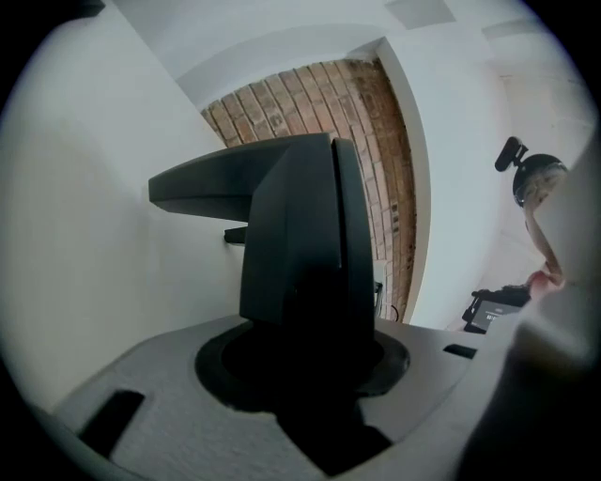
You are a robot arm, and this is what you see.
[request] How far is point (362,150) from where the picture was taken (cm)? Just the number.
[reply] 52.4
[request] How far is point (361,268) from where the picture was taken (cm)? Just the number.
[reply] 6.6
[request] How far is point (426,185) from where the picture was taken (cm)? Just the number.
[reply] 49.0
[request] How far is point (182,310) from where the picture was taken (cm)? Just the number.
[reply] 10.0
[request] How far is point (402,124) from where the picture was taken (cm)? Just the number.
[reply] 47.3
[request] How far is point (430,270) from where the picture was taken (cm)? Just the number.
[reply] 70.7
